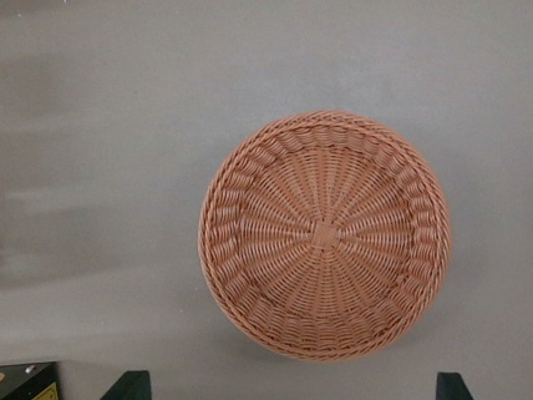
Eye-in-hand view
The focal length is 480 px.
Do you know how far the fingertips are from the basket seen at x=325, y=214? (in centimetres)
44.2
